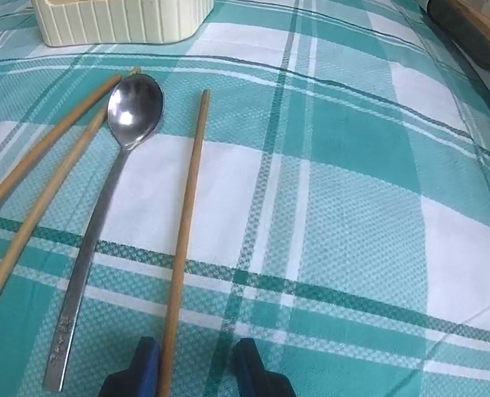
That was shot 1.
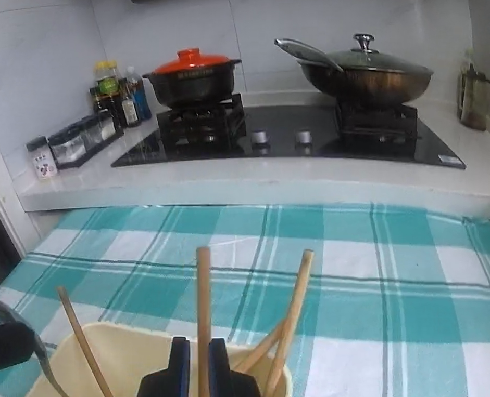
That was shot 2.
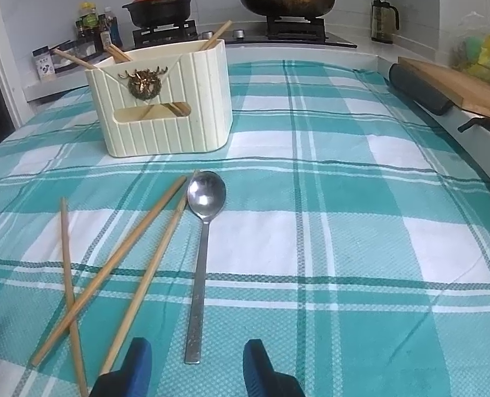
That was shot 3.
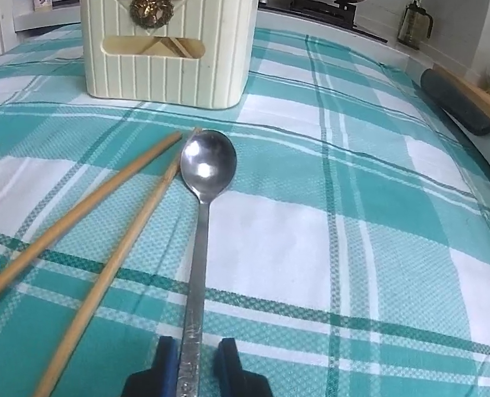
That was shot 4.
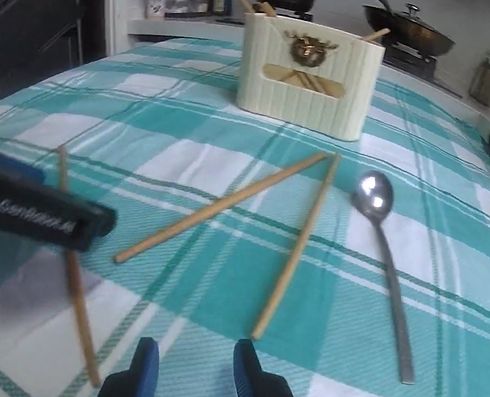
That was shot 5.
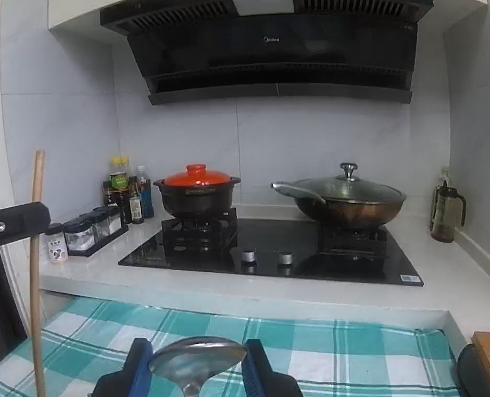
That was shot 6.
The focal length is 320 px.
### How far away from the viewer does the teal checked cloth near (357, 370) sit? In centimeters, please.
Approximately 45.6 cm.

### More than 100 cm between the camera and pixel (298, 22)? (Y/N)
N.

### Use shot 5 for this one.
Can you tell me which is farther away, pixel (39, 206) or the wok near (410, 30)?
The wok near (410, 30).

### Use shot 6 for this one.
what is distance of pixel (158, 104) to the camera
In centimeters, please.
Approximately 107.7 cm.

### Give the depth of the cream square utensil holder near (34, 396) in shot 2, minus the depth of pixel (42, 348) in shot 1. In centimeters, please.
3.9 cm.

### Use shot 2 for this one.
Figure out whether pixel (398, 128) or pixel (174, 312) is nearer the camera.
Pixel (174, 312).

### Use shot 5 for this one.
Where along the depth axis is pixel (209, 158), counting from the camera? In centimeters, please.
Approximately 27.8 cm.

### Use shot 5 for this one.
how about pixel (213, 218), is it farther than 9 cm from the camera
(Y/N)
Y.

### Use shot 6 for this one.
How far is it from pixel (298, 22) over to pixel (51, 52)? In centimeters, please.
Approximately 73.8 cm.

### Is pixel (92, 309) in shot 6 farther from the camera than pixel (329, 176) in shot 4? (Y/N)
Y.

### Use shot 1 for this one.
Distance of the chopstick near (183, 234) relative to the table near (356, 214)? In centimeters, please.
Approximately 9.0 cm.

